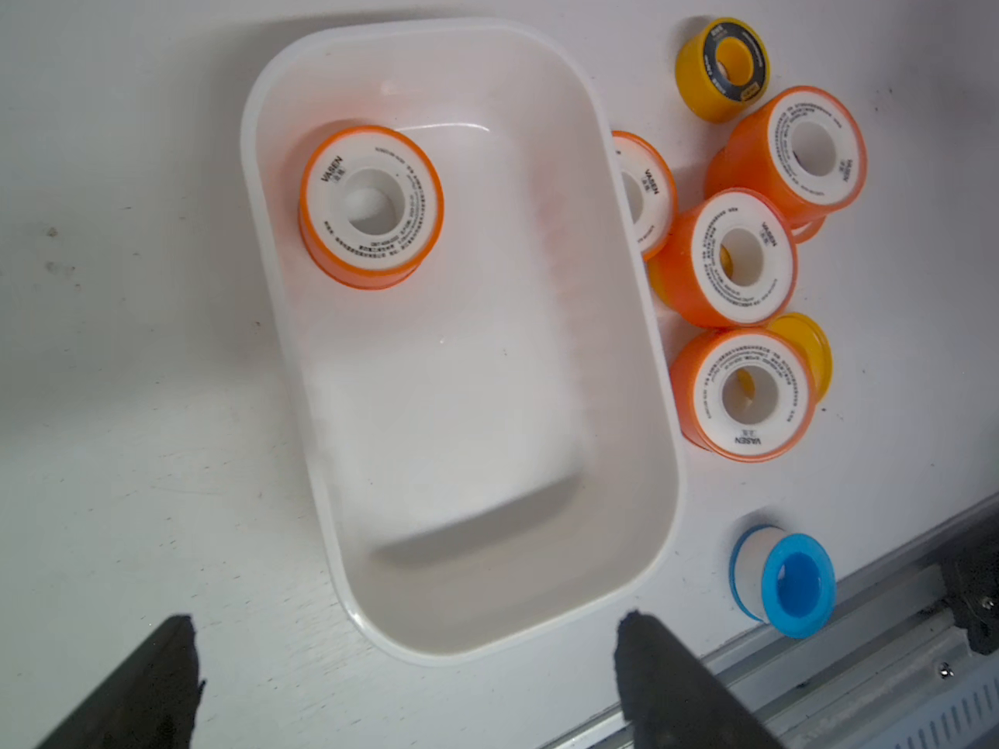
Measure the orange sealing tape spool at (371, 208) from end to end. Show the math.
True span ≈ 7.4 cm
Endpoints: (371, 125), (371, 288)
Span in the image = 288 − 125 = 163 px
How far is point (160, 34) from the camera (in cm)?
25.6
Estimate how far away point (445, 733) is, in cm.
26.5
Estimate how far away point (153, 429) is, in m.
0.242
